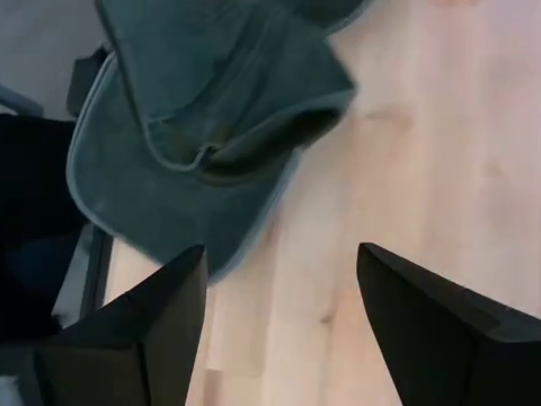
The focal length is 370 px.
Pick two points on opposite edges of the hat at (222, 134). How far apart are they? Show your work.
Physical size ≈ 15.5 cm
Edges: (104, 63), (290, 176)
Apparent size = sqrt((290 - 104)^2 + (176 - 63)^2) = 218 px
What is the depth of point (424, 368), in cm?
7.5
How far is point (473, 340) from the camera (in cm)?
6.0
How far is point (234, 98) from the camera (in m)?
0.29
